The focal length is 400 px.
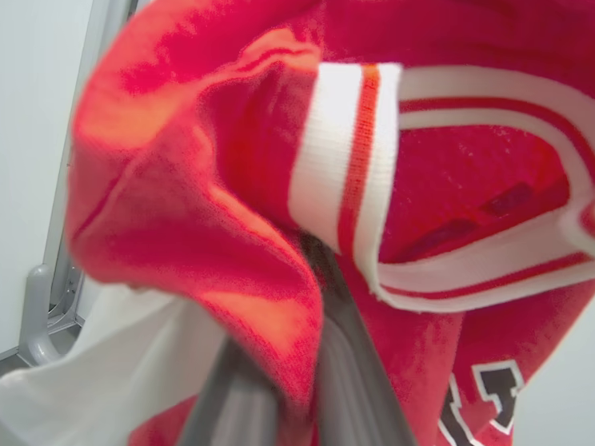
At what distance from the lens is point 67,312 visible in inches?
31.56

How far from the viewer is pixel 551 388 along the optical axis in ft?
1.701

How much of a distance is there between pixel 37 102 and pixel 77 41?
0.103m

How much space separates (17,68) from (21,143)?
104 millimetres

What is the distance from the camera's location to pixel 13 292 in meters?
0.621

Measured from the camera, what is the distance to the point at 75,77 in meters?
0.544

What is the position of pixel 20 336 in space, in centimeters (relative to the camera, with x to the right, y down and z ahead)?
(-49.1, 20.3, 67.4)

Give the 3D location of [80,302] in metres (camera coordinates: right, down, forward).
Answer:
(-0.447, 0.164, 0.793)

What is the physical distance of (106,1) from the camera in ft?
1.757

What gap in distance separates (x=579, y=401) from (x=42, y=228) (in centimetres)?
81.1

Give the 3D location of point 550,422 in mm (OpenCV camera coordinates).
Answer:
(332, 262, 524)

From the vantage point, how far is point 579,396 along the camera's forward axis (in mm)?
508

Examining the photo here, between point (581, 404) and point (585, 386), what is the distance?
2.6cm

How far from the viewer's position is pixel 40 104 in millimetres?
518

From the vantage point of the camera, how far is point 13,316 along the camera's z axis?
25.36 inches

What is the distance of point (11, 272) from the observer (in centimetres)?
60.2
